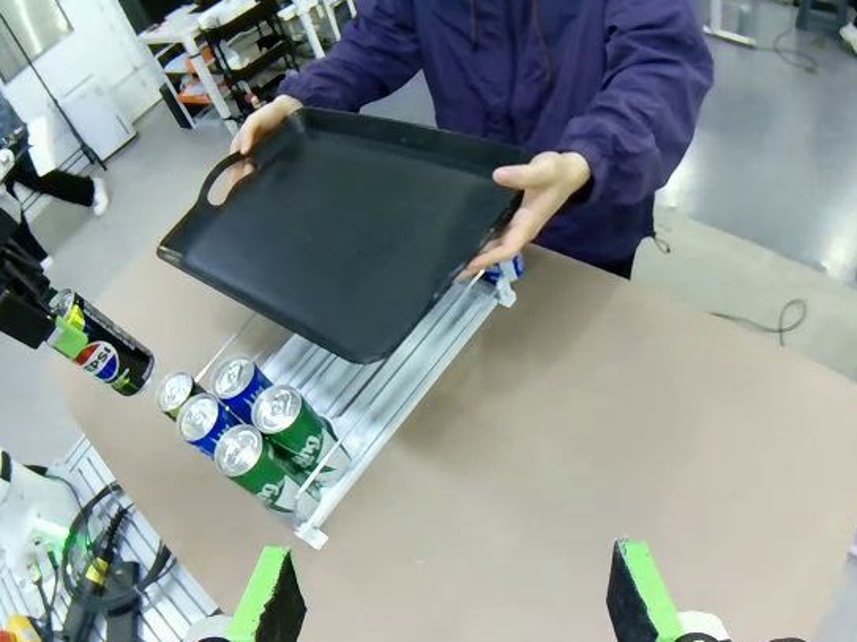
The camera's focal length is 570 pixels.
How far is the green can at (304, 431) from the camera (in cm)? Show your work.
Actual size ≈ 4.6 cm
Opposite edges: (286, 450), (320, 416)
Size in pixels = √((320 - 286)² + (450 - 416)²) = 48 px
Distance = focal length × actual size / size in pixels = 570 × 4.6 / 48 = 54.6 cm
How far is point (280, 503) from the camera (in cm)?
54.0
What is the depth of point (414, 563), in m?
0.550
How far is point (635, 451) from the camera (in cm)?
56.5
